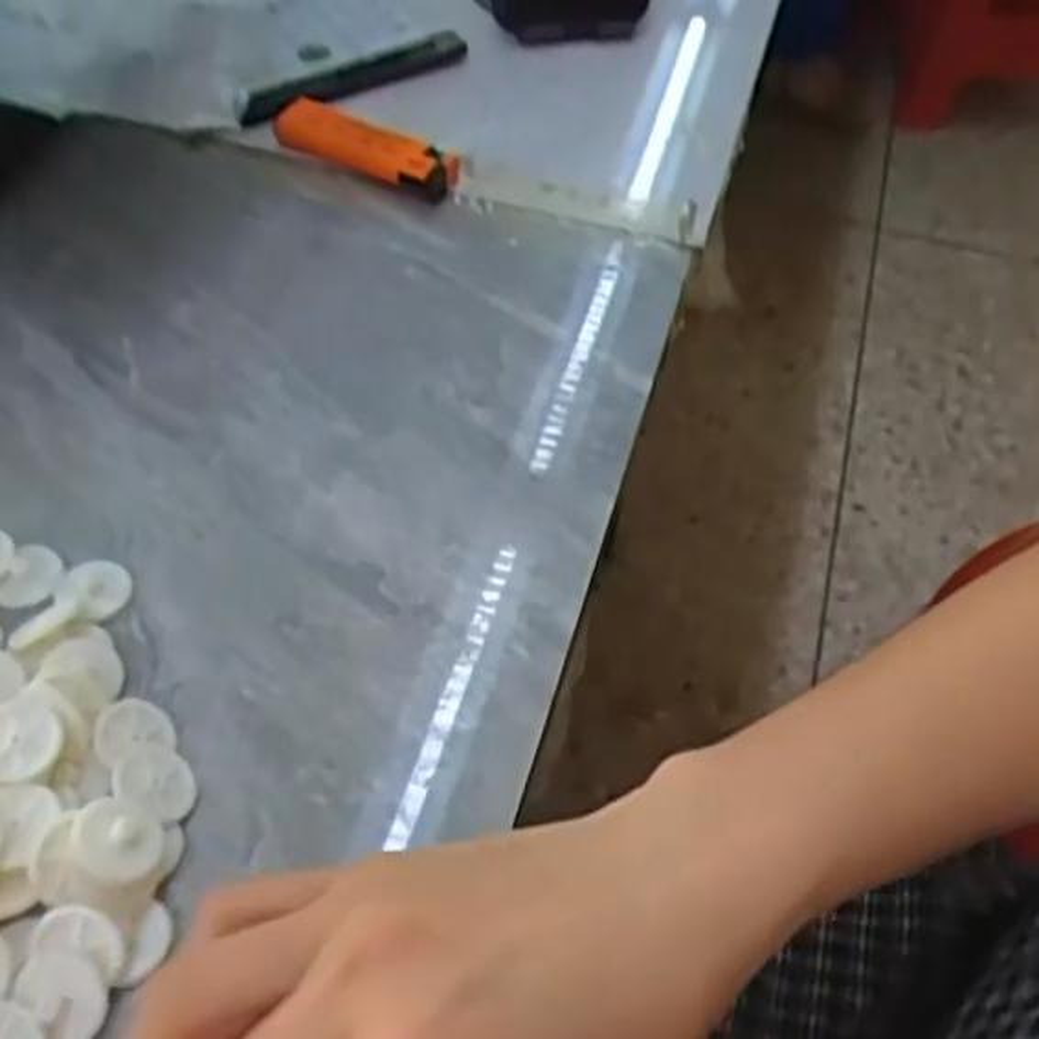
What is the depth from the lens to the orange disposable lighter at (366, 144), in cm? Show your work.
Opposite edges: (277, 115), (456, 181)
Real size parallel to the image plane ≈ 8.2 cm
Apparent size = √((456 − 277)² + (181 − 115)²) = 191 px
Focal length ≈ 1110 px
Depth = focal length × real size / apparent size = 1110 × 8.2 / 191 = 47.7 cm
